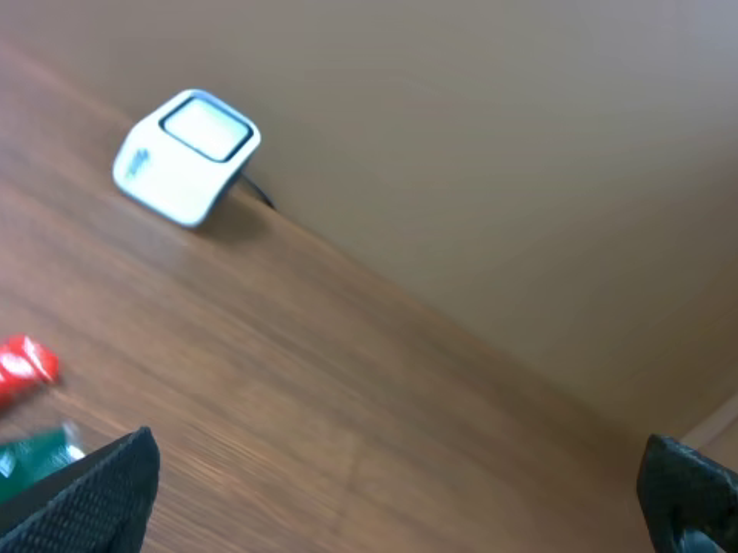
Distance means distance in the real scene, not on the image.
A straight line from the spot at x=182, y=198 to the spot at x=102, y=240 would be 8.5 centimeters long.
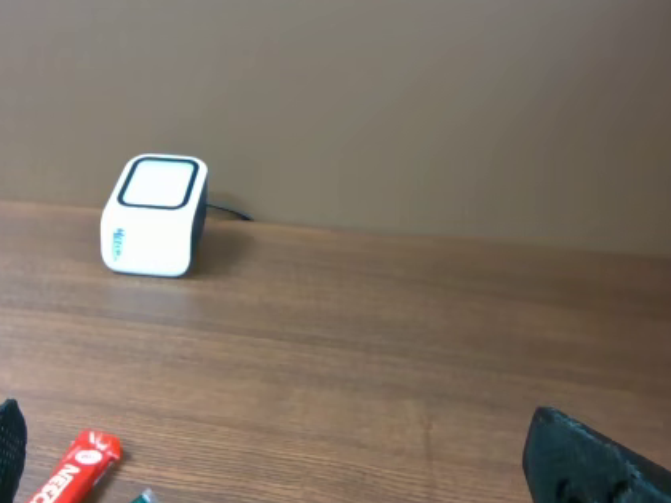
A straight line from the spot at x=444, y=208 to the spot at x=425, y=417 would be 31.7 centimeters long.
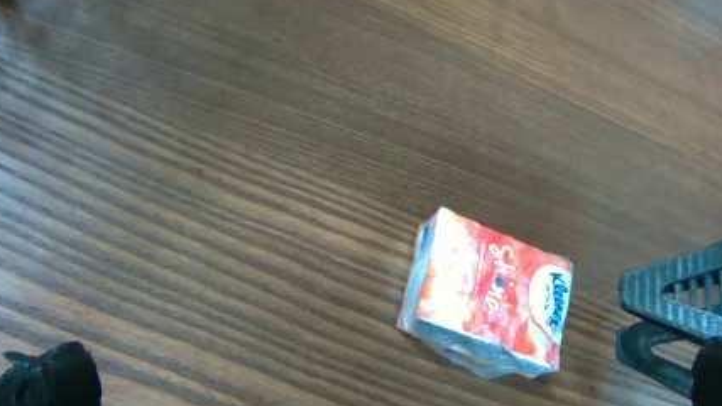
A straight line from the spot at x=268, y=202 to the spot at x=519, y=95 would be 17.1 centimeters long.
